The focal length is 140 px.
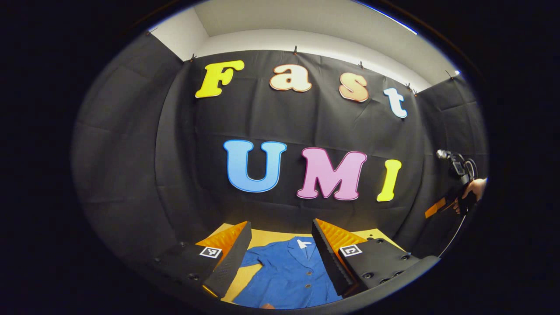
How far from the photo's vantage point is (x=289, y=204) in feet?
2.469

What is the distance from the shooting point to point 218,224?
0.814 meters

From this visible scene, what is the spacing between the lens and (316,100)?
0.666 meters

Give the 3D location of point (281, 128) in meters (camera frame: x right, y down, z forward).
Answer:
(0.003, -0.187, 0.699)

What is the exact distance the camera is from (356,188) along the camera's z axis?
68.6 cm

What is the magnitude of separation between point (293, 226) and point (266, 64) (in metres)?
1.160

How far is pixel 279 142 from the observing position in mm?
704

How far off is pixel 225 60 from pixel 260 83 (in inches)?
16.36

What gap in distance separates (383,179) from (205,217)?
120.4cm

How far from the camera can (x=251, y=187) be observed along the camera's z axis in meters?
0.740

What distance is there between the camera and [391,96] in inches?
24.01

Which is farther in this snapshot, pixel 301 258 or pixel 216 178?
pixel 216 178

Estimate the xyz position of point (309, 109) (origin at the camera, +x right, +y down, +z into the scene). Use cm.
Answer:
(15.2, -30.2, 67.6)

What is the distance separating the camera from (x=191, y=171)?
0.776 meters

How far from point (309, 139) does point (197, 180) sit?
2.433 feet

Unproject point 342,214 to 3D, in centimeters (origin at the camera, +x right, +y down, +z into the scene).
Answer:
(36.9, 36.9, 72.5)

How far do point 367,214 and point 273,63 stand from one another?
1228 millimetres

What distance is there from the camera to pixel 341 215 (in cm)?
72.6

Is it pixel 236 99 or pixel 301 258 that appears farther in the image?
pixel 236 99

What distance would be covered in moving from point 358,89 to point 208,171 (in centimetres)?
106.3
